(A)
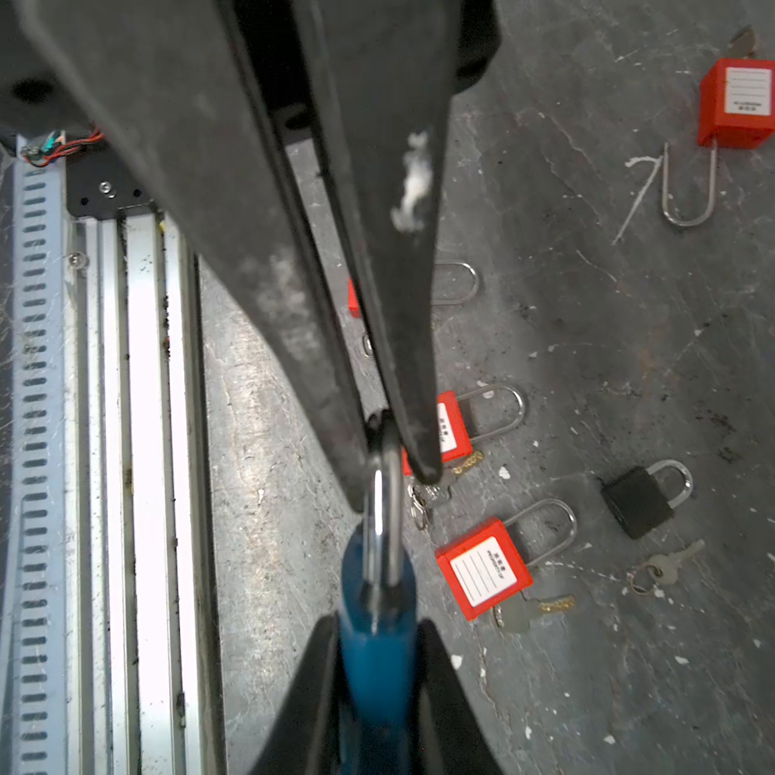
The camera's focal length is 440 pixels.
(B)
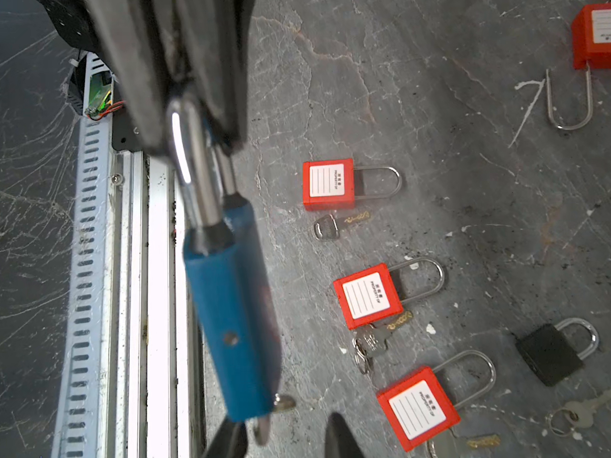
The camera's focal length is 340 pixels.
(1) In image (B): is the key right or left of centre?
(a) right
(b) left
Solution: (a) right
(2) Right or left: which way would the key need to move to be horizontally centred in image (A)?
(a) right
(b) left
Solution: (b) left
